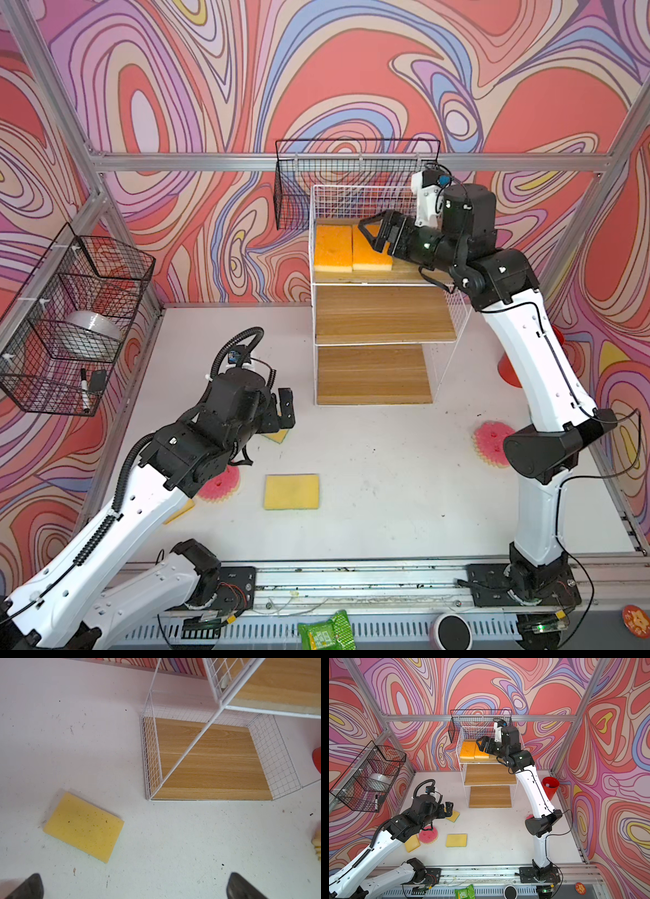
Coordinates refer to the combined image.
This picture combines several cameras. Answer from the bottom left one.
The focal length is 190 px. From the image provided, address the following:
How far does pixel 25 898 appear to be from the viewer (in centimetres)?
7.3

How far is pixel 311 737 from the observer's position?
0.629 m

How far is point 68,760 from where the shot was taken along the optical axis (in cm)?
35.1

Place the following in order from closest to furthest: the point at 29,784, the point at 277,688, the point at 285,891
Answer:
the point at 277,688
the point at 29,784
the point at 285,891

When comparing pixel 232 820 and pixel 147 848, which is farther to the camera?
pixel 232 820

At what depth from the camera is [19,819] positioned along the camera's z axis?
0.283m

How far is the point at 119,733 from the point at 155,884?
0.956ft

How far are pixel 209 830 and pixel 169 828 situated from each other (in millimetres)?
84

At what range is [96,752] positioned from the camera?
37.7cm

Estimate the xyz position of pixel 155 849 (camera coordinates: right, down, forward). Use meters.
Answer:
(-0.011, 0.119, 0.342)

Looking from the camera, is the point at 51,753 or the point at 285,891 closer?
the point at 51,753

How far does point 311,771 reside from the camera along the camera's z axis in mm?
566

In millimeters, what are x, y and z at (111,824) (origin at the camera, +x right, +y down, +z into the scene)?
(-85, 73, 312)

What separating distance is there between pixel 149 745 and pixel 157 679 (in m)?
0.220

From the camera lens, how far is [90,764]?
1.189ft

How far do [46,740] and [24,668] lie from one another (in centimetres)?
19.6

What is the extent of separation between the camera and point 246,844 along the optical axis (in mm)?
408
